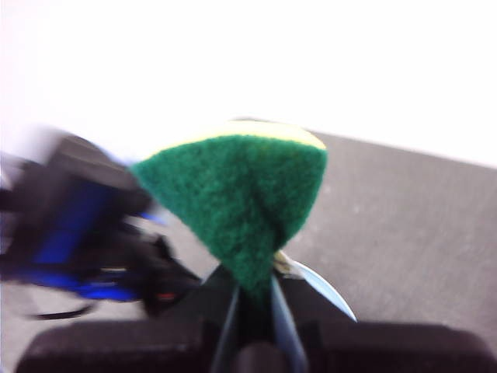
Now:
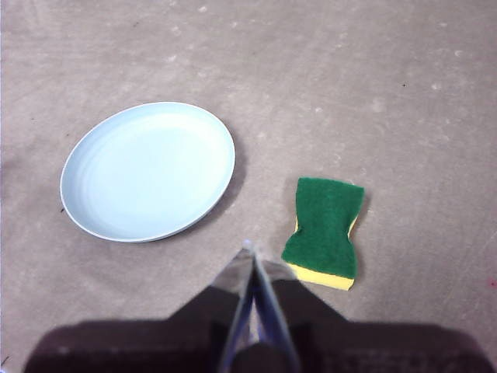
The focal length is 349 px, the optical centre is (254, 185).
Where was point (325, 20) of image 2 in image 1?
[449, 215]
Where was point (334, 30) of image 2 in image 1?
[459, 227]
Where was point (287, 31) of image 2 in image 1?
[409, 222]
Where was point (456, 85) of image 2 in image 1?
out of view
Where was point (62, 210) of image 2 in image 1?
out of view
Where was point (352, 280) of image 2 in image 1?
out of view
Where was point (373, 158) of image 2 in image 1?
out of view
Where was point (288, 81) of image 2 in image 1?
[411, 280]
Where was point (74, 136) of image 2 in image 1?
hidden
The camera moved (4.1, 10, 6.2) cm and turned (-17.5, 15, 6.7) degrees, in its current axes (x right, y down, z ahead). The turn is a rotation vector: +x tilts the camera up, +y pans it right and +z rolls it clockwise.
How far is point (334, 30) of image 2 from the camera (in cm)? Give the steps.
Same point in image 1: (459, 227)
Lens distortion: small
Without the rotation = (459, 227) rotated by (17.5, -15, -6.7) degrees = (350, 103)
Parallax in y = 103 - 30 = 73 px
Pixels from centre = 103 - 185 = -82 px
Depth = (focal length × move down - pixels from centre × move ahead) / parallax = (349 × 10 - (-82) × 6.2) / 73 = (3490 - (-508.4)) / 73 = 3998.4 / 73 = 54.8 cm
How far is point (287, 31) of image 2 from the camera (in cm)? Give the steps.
Same point in image 1: (409, 222)
Lens distortion: small
Without the rotation = (409, 222) rotated by (17.5, -15, -6.7) degrees = (307, 103)
Parallax in y = 103 - 31 = 72 px
Pixels from centre = 103 - 185 = -82 px
Depth = (focal length × move down - pixels from centre × move ahead) / parallax = (349 × 10 - (-82) × 6.2) / 72 = (3490 - (-508.4)) / 72 = 3998.4 / 72 = 55.5 cm
